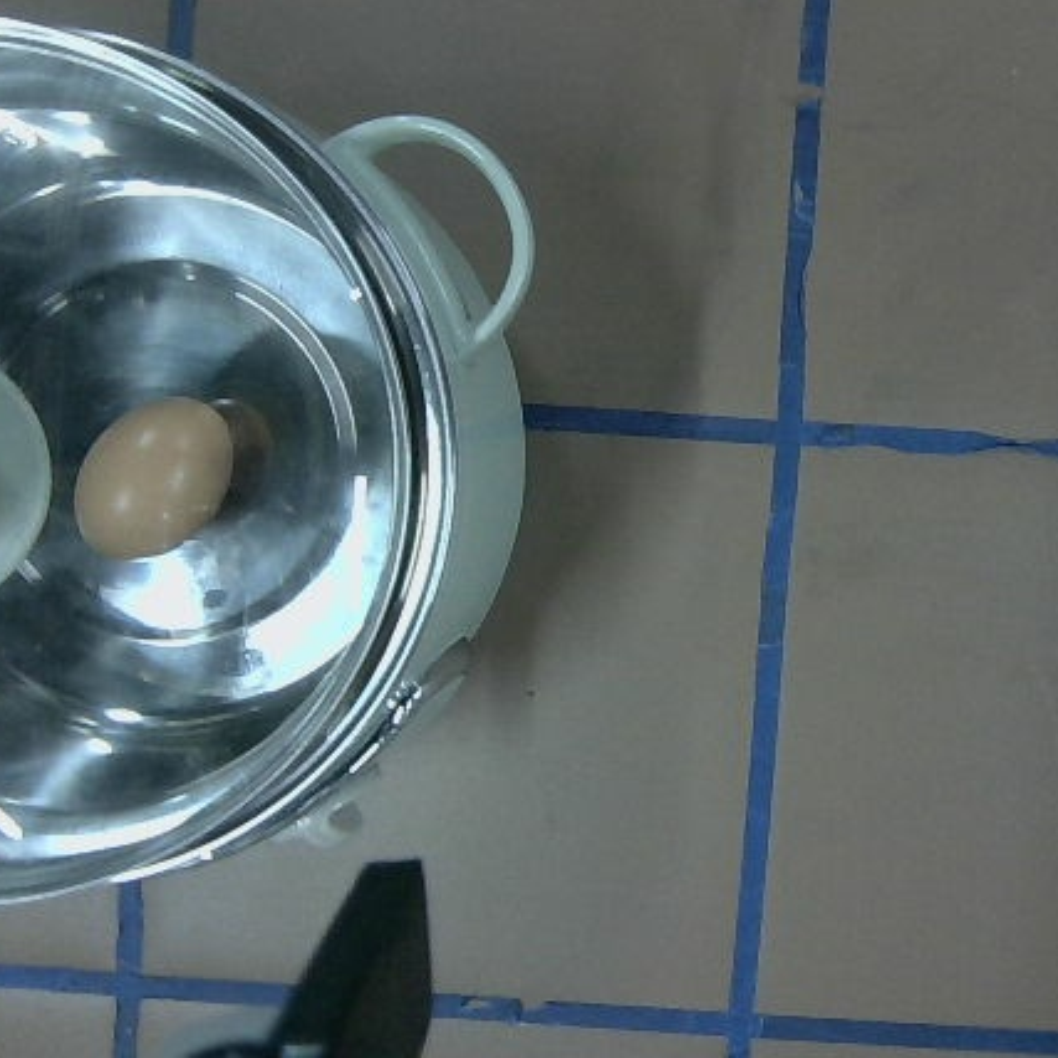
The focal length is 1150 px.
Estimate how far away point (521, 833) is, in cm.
45.1
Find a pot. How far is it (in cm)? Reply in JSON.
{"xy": [209, 437], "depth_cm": 37.0}
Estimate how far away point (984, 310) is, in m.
0.443
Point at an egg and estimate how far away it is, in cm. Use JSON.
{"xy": [159, 469], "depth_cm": 36.4}
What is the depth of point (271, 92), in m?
0.438
